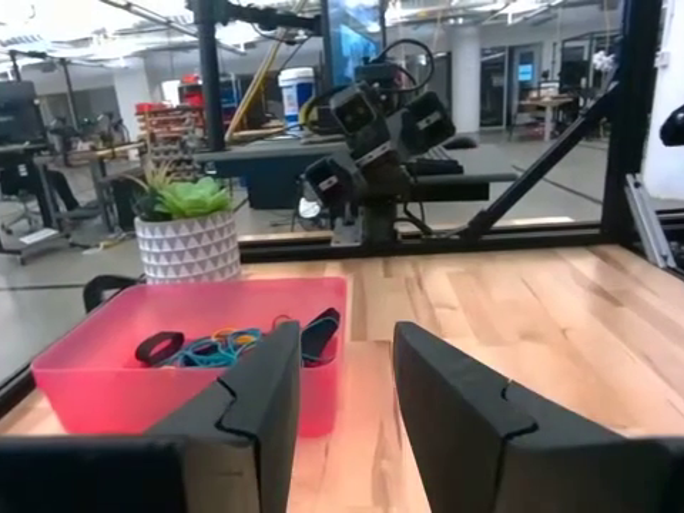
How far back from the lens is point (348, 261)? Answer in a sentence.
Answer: In this image, the depth of point (348, 261) is roughly 77.5 centimeters.
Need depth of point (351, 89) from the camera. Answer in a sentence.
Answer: Relative to the camera, point (351, 89) sits at a depth of 57.1 centimeters.
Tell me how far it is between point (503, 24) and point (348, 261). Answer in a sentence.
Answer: In the real scene, point (503, 24) and point (348, 261) are separated by 413.2 centimeters, point to point.
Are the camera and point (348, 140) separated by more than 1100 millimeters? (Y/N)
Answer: N.
